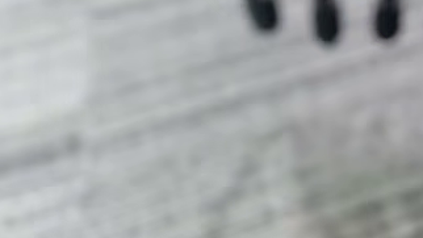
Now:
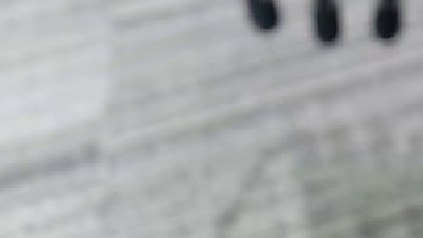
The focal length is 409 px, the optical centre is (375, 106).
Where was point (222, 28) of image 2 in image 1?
[206, 17]
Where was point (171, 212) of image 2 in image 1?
[156, 202]
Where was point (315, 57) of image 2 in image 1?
[302, 45]
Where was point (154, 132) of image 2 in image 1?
[137, 122]
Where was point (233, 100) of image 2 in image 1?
[218, 89]
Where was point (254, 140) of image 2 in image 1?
[240, 128]
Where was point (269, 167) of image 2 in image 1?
[256, 155]
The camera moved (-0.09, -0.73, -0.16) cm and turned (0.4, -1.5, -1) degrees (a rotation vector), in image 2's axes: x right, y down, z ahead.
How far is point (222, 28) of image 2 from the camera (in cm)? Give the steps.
In image 1: (206, 17)
Lens distortion: small
Without the rotation = (206, 17) rotated by (-0.4, 1.5, 1) degrees = (220, 18)
Disparity in y = 18 - 28 = -10 px
Pixels from centre = 18 - 106 = -88 px
Depth = (focal length * move down - pixels from centre * move ahead) / disparity = (409 * (-0.73) - (-88) * (-0.16)) / (-10) = (-298.57 - 14.08) / (-10) = -312.65 / (-10) = 31.3 cm
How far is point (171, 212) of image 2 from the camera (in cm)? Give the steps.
In image 1: (156, 202)
Lens distortion: small
Without the rotation = (156, 202) rotated by (-0.4, 1.5, 1) degrees = (168, 200)
Disparity in y = 200 - 212 = -12 px
Pixels from centre = 200 - 106 = 94 px
Depth = (focal length * move down - pixels from centre * move ahead) / disparity = (409 * (-0.73) - 94 * (-0.16)) / (-12) = (-298.57 - (-15.04)) / (-12) = -283.53 / (-12) = 23.6 cm
